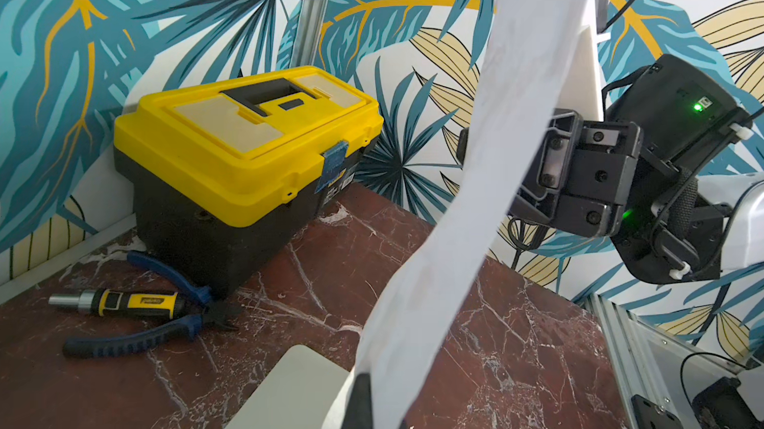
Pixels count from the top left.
Does reaching the toolbox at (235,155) mean moving the hand left or right? -> Left.
How big is the sideways gap from the hand to the screwdriver, and which way? [centimeters] -> Left by 27 centimetres.
Please estimate how far the screwdriver lies ahead of the gripper tips along its pointing axis. [centimeters] -> 19 centimetres.
Tell me the along-axis distance from the gripper's tips to the toolbox. [centimeters] -> 25 centimetres.
